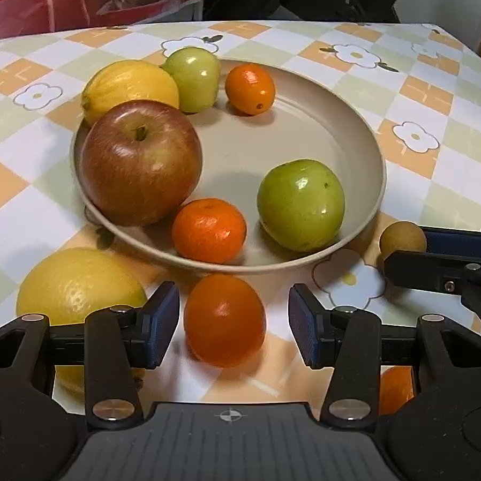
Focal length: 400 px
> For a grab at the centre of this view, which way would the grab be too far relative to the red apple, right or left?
right
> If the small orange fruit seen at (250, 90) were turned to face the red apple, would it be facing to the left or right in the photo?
left
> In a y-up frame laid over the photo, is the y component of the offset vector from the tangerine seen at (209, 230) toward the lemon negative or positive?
positive
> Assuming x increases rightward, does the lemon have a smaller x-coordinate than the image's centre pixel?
yes
